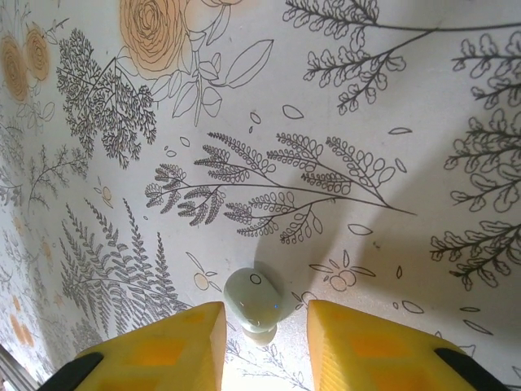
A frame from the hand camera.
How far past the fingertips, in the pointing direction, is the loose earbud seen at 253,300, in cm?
0.7 cm
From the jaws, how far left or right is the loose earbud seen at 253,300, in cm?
left by 0.4 cm
